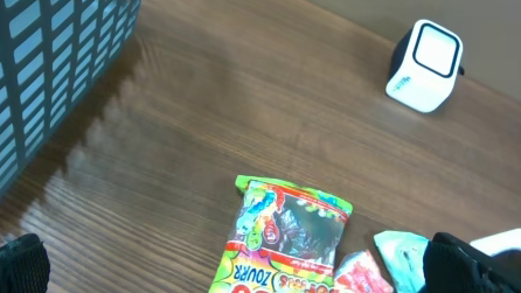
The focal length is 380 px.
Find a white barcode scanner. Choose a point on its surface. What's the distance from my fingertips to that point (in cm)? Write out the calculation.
Where the fingertips would meet: pixel (234, 255), depth ≈ 9.5 cm
White barcode scanner: pixel (425, 62), depth ≈ 58.3 cm
Ahead = object depth − fingertip depth = 58.3 − 9.5 = 48.8 cm
Right of the fingertips ≈ 29.0 cm
Down from the fingertips ≈ -12.4 cm
Straight-line distance = √(ahead² + right² + down²) = √(48.8² + 29.0² + (-12.4)²) = 58.1 cm
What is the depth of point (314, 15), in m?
0.683
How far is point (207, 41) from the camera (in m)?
0.563
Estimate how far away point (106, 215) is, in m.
0.380
